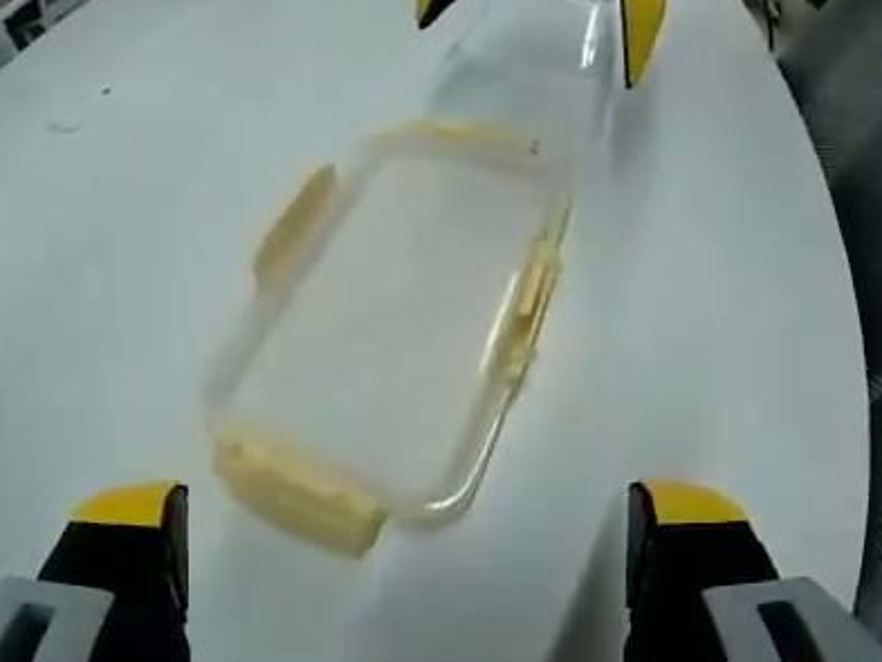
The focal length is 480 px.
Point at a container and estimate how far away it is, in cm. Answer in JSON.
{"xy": [366, 375], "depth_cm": 17.4}
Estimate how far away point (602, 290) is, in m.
0.19
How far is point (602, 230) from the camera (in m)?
0.21
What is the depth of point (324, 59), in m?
0.33
